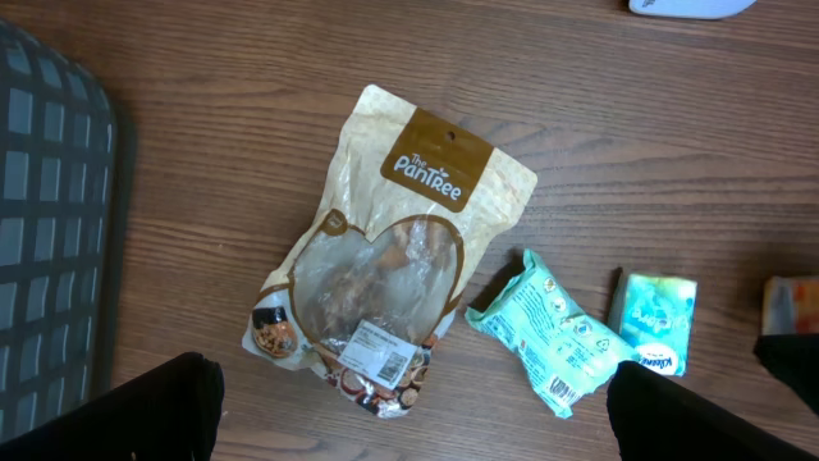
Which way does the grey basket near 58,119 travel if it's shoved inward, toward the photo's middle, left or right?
right
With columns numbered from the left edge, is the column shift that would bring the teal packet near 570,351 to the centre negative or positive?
negative
